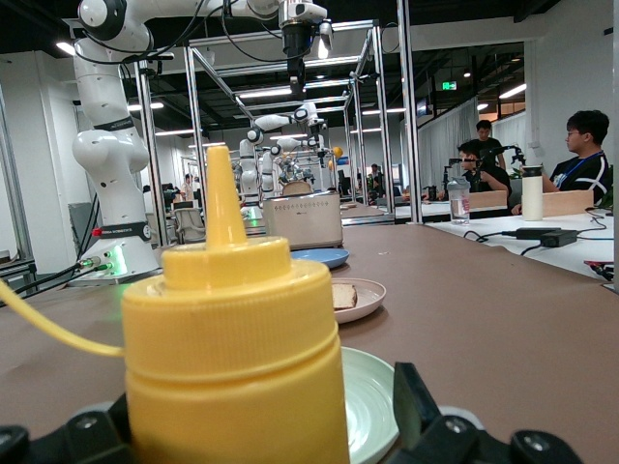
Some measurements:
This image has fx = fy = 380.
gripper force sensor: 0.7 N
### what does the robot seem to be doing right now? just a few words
handling a squeeze bottle

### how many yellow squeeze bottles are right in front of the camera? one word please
one

### Is the gap between the camera and the bottle at (238,358) smaller than 45mm?
nope

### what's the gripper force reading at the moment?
it's 0.7 N

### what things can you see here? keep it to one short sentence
a yellow squeeze bottle, some plates, a toaster, white robot arms, a few people and some bottles on a white table.

### How far is pixel (490,197) from the bottle at (238,358), in millimeters?
approx. 2641mm

